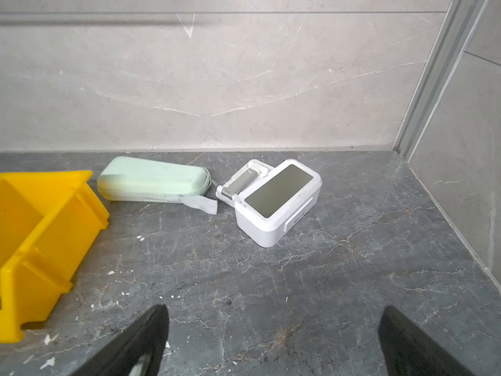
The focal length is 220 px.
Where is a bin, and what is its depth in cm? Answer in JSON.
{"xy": [18, 225], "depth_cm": 30.4}
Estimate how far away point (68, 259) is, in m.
0.264
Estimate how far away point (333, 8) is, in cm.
36.8
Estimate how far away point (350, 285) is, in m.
0.269
